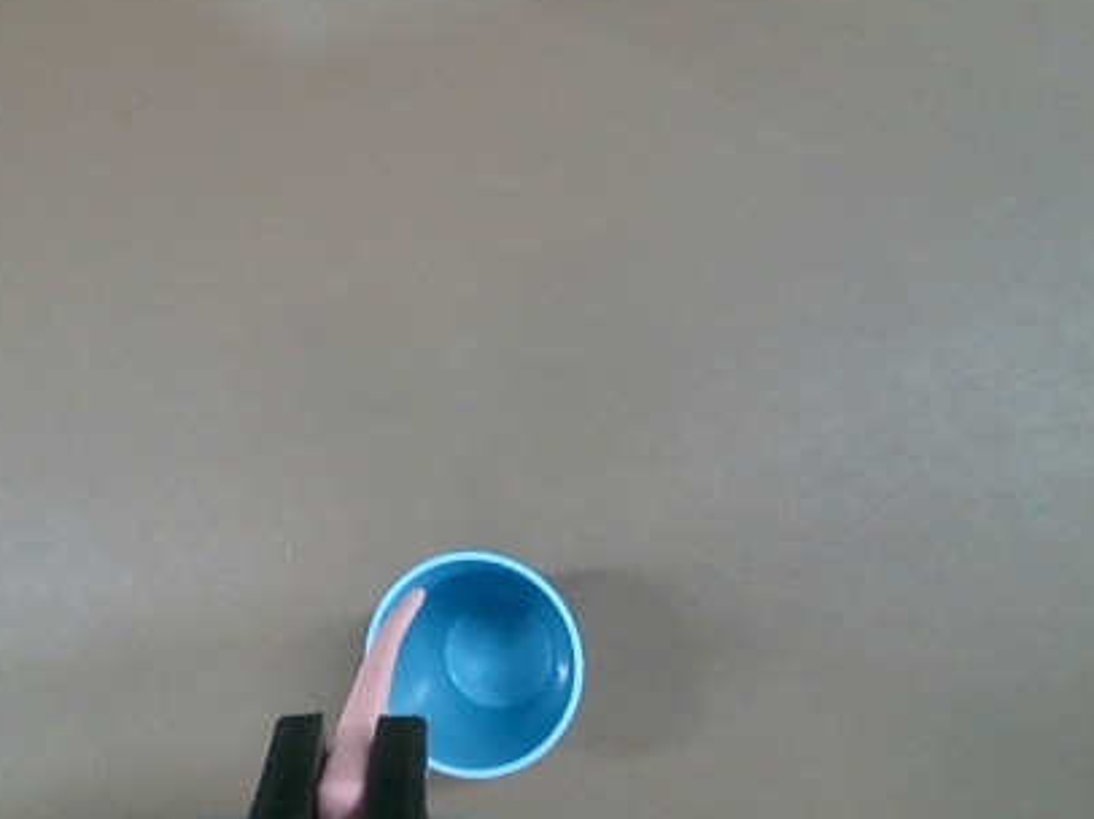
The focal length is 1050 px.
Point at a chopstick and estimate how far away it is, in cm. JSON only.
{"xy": [367, 723], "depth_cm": 16.3}
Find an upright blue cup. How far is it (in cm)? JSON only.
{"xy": [480, 666], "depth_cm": 44.6}
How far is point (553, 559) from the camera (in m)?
0.479
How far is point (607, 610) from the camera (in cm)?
47.0
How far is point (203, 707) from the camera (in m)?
0.491
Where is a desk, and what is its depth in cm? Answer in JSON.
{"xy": [763, 230], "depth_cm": 49.3}
